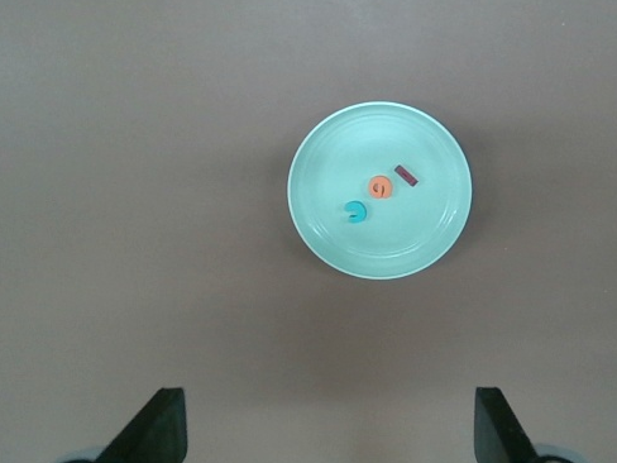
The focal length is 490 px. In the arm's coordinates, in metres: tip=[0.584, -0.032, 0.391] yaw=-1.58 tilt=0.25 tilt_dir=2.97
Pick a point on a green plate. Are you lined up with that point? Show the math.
Green plate: pixel (357, 144)
Spot straight below the gripper: (367, 152)
Gap right in the picture ≈ -0.011 m
Gap up in the picture ≈ 0.009 m
Picture right, in the arm's axes = (cos(yaw), sin(yaw)) = (cos(-1.58), sin(-1.58)) = (-0.009, -1.000)
Picture up, in the arm's axes = (-sin(yaw), cos(yaw)) = (1.000, -0.009)
Move = gap right × picture right + gap up × picture up = -0.011 × (-0.009, -1.000) + 0.009 × (1.000, -0.009) = (0.009, 0.011) m
Goal = tip + move = (0.584, -0.032) + (0.009, 0.011) = (0.593, -0.021) m
Length of the move = √(0.009² + 0.011²) = 0.014 m
Lined up (within 0.02 m)? 0.014 < 0.02, so yes
